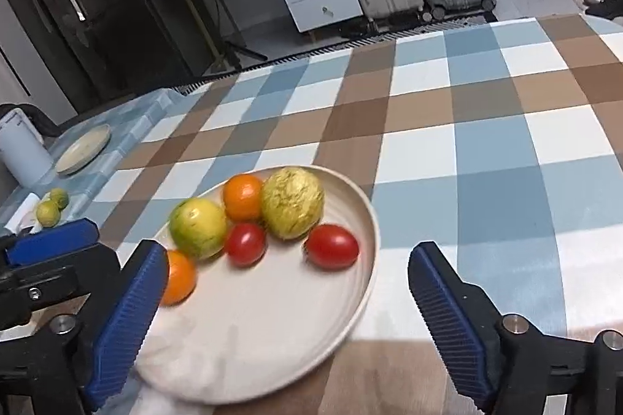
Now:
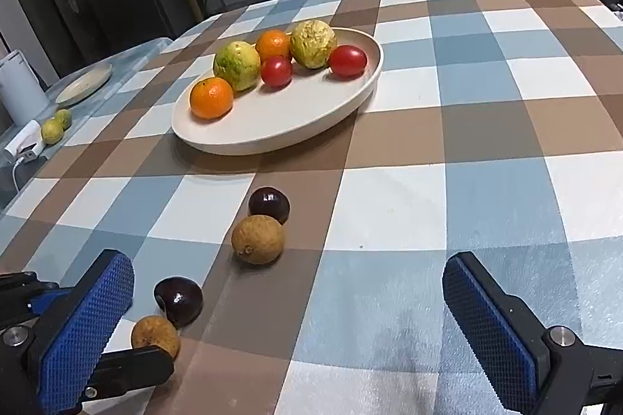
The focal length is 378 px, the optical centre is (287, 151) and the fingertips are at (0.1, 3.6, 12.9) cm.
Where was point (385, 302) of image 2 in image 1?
out of view
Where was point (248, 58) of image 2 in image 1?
[206, 229]
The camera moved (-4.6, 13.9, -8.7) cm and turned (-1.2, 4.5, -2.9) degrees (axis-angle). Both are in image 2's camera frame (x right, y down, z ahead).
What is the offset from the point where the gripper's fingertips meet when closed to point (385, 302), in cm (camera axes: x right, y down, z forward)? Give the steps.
Match in image 1: out of view, so can't triangulate
Depth by eye ≈ 16.5 cm
Right of the camera ≈ 4.7 cm
Down from the camera ≈ 7.2 cm
Offset = (right, down, depth) - fingertips = (4.7, 7.2, 16.5) - (0.1, 3.6, 12.9) = (4.6, 3.6, 3.6) cm
Would the fingertips close on that exact spot? no
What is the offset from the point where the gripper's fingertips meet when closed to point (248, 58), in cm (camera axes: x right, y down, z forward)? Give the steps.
Match in image 1: (206, 229)
Lens distortion: small
Corrected for the turn = (206, 229) rotated by (1.2, -4.5, 2.9) degrees = (171, 217)
Shift in y = 217 - 58 = 159 px
Pixels from centre = 217 - 151 = 66 px
Depth = (focal length · move down - pixels from centre · move ahead) / shift = (378 · 13.9 - 66 · (-8.7)) / 159 = (5254.2 - (-574.2)) / 159 = 5828.4 / 159 = 36.7 cm
Right of the camera ≈ -3.9 cm
Down from the camera ≈ -9.2 cm
Offset = (right, down, depth) - fingertips = (-3.9, -9.2, 36.7) - (0.1, 3.6, 12.9) = (-4.0, -12.8, 23.8) cm
Would the fingertips close on that exact spot? no
